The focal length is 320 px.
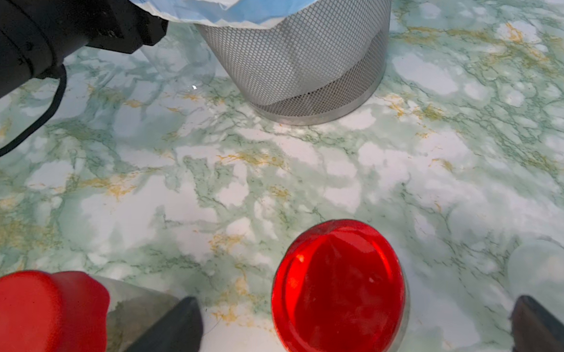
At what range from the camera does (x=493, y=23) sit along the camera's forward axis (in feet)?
1.166

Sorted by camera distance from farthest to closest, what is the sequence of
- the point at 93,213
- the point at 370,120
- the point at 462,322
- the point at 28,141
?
the point at 28,141
the point at 93,213
the point at 370,120
the point at 462,322

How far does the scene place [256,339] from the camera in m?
0.284

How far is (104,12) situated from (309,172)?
0.691ft

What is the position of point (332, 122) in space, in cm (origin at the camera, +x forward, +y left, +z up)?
(35.0, -5.8, 5.7)

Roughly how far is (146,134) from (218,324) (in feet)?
0.711

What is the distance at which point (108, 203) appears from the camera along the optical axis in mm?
375

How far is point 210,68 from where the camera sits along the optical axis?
1.401 ft

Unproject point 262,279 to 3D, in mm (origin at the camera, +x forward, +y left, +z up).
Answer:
(302, 13, -82)

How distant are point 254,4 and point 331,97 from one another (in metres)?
0.153

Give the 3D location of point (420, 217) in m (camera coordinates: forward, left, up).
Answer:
(0.286, -0.131, -0.036)

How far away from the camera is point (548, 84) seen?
30.3 centimetres

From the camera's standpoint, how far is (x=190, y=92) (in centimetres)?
41.7

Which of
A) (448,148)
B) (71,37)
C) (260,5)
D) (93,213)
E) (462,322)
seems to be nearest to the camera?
(260,5)

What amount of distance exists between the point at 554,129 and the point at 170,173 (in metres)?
0.408

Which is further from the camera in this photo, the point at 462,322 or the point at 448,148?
the point at 448,148

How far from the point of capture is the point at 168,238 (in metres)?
0.342

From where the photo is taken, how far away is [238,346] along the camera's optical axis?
0.936ft

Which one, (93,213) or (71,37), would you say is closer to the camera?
(71,37)

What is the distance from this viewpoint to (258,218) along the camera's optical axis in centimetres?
32.7

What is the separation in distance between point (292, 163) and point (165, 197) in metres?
0.132

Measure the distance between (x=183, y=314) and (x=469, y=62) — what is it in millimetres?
384

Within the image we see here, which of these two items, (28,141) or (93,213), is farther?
(28,141)
